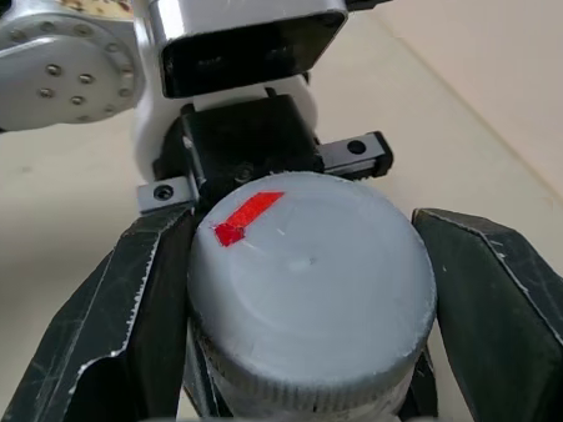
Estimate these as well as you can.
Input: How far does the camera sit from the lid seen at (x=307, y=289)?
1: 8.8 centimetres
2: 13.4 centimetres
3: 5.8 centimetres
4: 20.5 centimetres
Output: 1
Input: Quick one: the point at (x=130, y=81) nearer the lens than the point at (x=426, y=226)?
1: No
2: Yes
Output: 1
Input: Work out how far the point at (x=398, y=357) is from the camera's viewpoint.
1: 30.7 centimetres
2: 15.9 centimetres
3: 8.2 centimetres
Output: 3
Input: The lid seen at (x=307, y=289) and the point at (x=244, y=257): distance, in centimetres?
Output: 1.3 centimetres
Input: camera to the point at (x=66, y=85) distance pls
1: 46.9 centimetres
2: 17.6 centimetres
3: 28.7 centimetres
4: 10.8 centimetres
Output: 2
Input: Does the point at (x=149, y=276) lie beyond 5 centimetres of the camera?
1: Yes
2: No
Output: 1
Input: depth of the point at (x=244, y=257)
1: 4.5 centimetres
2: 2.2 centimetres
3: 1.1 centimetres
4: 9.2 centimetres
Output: 4
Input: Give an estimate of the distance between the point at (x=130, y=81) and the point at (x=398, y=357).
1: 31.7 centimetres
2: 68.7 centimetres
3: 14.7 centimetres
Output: 3
